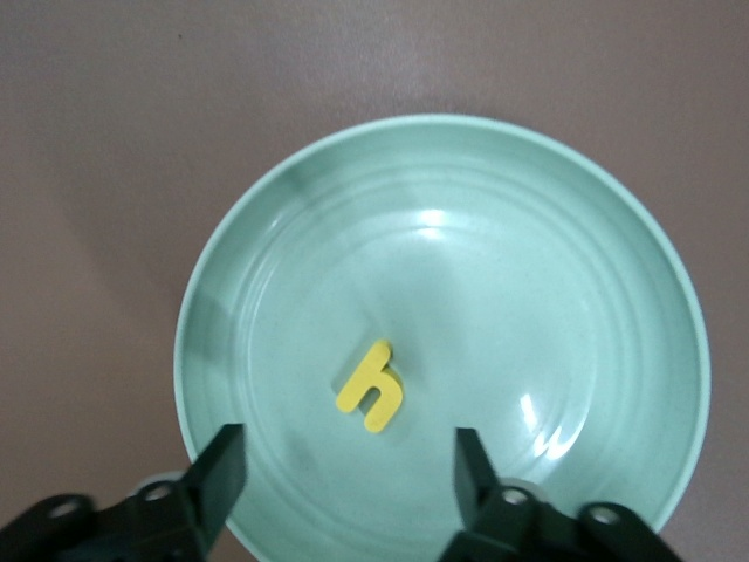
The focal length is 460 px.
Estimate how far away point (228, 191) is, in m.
0.197
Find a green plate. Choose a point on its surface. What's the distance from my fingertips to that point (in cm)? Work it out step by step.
Where the fingertips would meet: pixel (349, 457), depth ≈ 16.4 cm
Green plate: pixel (493, 293), depth ≈ 18.6 cm
Forward = object depth - fingertip depth = 18.6 - 16.4 = 2.2 cm
Right of the fingertips ≈ 5.7 cm
Down from the fingertips ≈ -5.9 cm
Straight-line distance = √(forward² + right² + down²) = √(2.2² + 5.7² + (-5.9)²) = 8.5 cm
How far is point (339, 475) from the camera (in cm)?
19.9
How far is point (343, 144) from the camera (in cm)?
16.6
